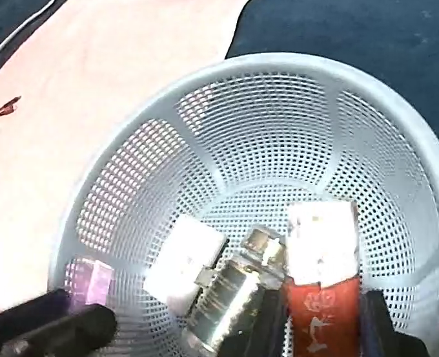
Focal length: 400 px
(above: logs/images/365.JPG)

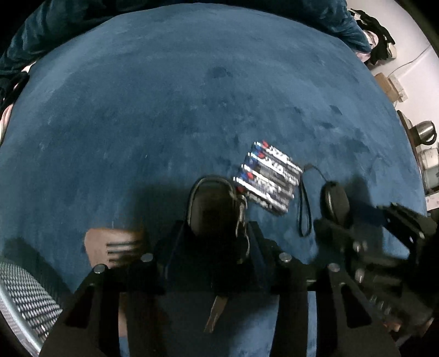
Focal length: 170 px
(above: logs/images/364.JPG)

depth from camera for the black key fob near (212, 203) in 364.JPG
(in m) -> 0.119 metres
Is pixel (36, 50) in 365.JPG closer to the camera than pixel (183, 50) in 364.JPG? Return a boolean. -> false
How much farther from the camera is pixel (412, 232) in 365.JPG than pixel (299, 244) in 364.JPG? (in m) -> 0.077 metres
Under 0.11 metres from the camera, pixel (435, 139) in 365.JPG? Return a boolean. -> false
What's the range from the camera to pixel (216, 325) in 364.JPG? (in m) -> 0.096 metres
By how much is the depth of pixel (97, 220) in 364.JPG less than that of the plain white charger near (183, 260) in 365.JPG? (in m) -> 0.173 metres
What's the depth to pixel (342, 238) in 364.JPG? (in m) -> 0.097 metres
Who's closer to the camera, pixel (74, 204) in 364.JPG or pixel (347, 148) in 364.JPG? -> pixel (74, 204) in 364.JPG
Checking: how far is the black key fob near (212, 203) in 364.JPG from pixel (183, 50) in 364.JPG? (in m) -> 0.200 metres
